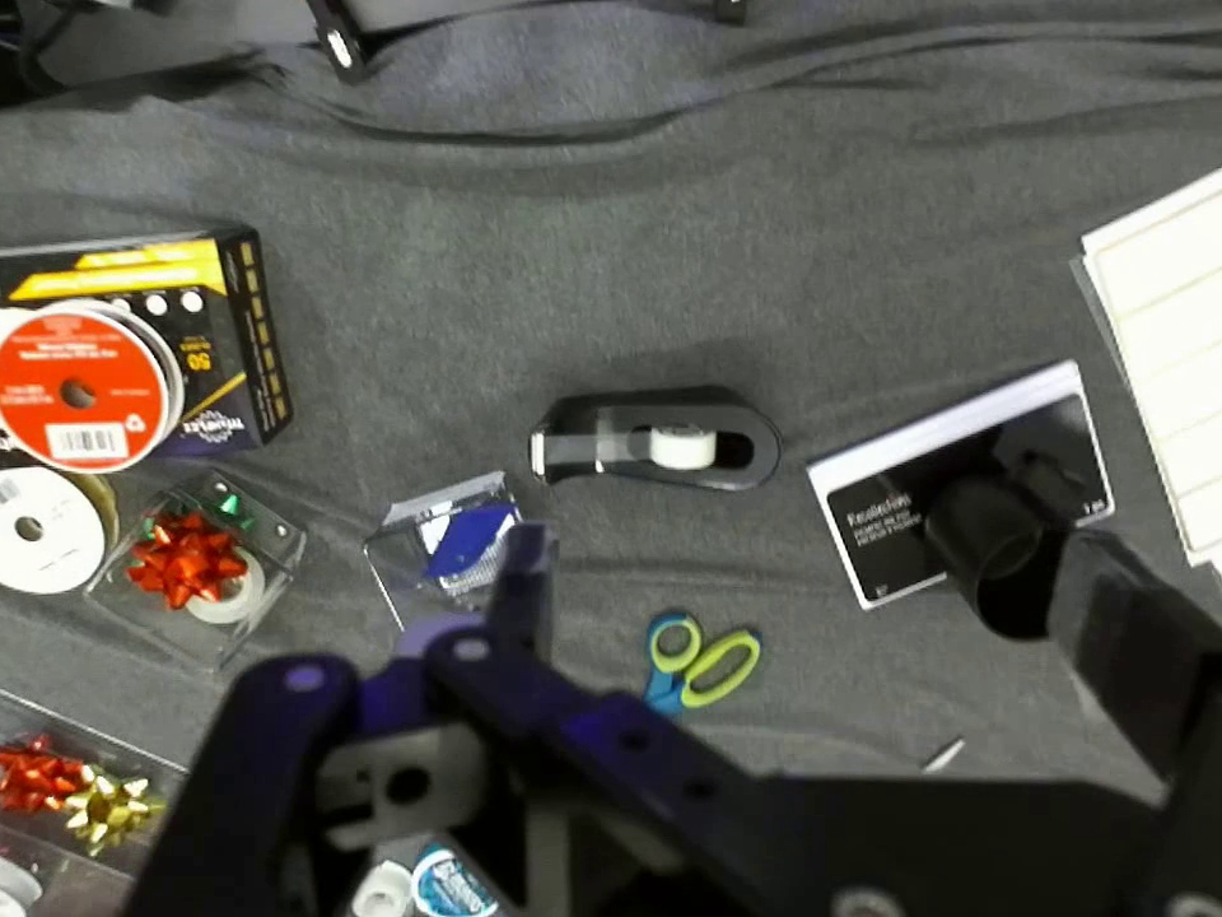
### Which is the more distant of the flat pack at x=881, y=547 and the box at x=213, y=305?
the flat pack

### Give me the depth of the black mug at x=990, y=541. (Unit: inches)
roughly 23.3 inches

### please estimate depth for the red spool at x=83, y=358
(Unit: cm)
roughly 53.5 centimeters

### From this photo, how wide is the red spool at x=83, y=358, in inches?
roughly 3.8 inches

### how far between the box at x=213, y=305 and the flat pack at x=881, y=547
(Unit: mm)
roughly 477 millimeters

